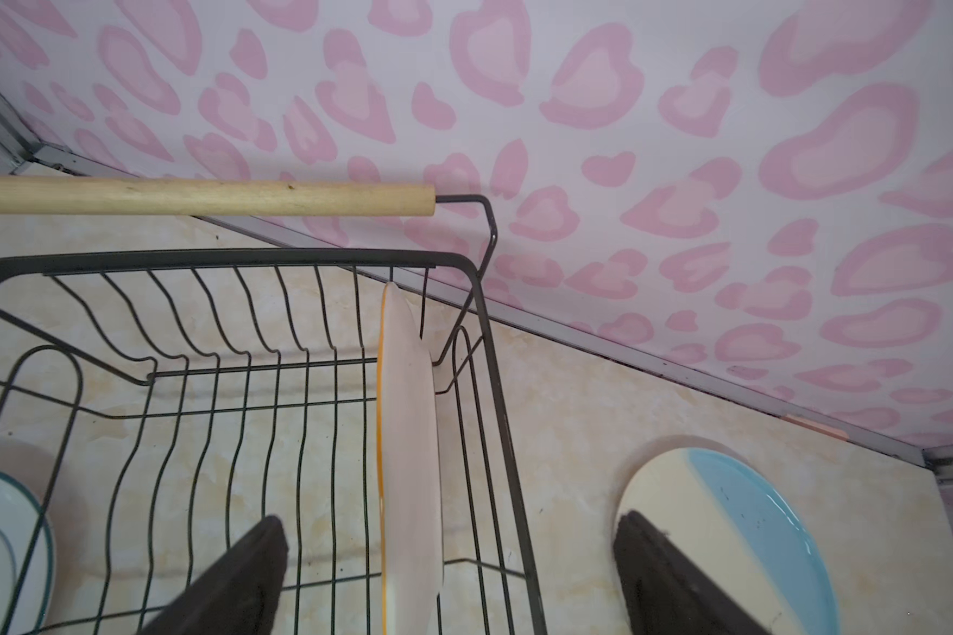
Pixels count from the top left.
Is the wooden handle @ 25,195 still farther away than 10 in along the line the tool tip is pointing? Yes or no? no
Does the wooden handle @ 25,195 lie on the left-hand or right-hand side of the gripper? left
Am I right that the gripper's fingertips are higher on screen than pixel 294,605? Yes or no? yes
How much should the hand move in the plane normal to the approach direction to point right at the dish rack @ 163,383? left: 0.27 m, then down: 0.11 m
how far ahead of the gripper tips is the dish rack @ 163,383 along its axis 0.23 m
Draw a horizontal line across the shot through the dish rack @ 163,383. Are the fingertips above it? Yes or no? no
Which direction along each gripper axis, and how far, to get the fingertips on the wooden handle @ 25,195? left: 0.21 m, then up: 0.06 m, then forward: 0.14 m
